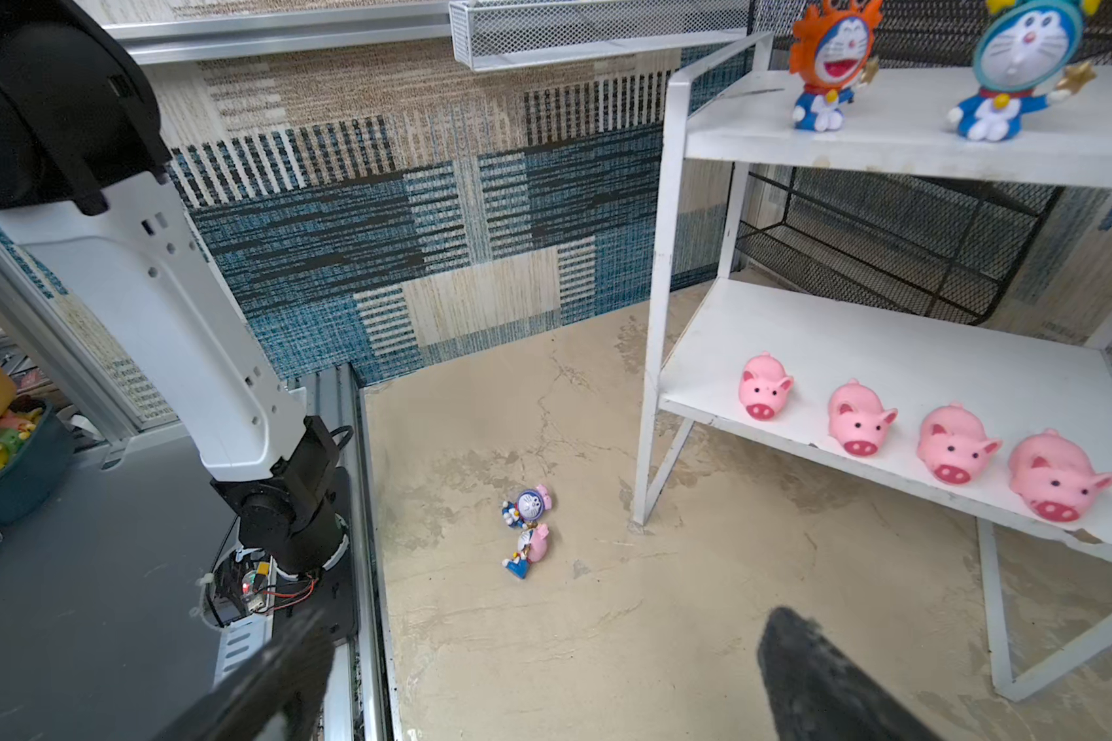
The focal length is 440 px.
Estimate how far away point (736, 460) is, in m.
0.498
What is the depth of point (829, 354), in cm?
36.0
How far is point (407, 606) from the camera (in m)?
0.408
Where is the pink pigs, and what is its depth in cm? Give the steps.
Position in the image: (952, 445)
Opposite edges: (929, 470), (978, 419)
Size in pixels = √((978 - 929)² + (470 - 419)²) = 71 px
Physical size ≈ 4.0 cm
Distance from the camera = focal length × physical size / size in pixels = 440 × 4.0 / 71 = 24.8 cm
